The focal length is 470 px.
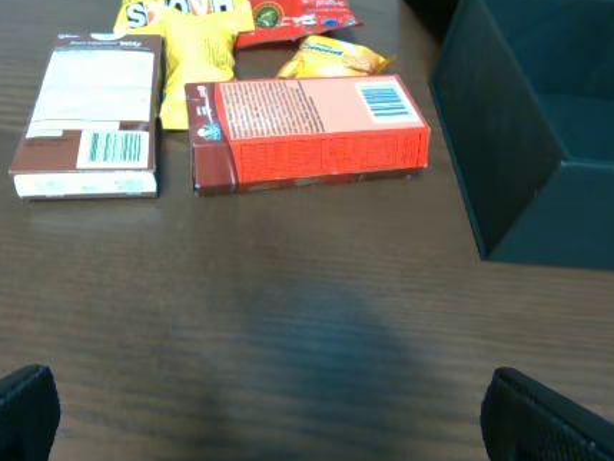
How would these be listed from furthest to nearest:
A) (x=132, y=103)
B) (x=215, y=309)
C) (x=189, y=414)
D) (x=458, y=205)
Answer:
(x=458, y=205), (x=132, y=103), (x=215, y=309), (x=189, y=414)

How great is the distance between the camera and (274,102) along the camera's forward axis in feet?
0.894

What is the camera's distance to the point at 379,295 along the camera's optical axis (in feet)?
0.827

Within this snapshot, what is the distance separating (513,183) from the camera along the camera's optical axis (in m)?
0.255

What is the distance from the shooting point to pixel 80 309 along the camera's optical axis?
0.220 m

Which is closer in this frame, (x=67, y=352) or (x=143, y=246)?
(x=67, y=352)

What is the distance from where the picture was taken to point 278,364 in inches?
8.65

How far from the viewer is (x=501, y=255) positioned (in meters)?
0.272

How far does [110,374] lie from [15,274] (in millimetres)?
78

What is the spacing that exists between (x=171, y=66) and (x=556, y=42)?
28.7 centimetres

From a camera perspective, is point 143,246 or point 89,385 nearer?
point 89,385

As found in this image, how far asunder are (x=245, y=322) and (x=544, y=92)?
0.321 m

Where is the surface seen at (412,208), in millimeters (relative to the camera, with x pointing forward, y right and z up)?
(296, 65, 14)

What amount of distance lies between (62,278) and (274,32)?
0.255 m

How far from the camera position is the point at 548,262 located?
277 millimetres

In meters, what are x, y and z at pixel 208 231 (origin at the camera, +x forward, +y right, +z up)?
(0.261, -0.057, 0.000)

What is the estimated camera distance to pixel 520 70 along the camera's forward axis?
10.15 inches

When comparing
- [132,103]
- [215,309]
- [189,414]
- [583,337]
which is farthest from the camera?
[132,103]

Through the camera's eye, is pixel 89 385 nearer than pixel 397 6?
Yes

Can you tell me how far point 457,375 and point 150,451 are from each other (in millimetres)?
145

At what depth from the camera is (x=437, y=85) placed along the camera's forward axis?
0.371 meters

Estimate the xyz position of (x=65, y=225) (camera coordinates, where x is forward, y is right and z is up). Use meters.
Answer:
(0.249, -0.136, 0.003)

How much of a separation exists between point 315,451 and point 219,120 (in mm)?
173
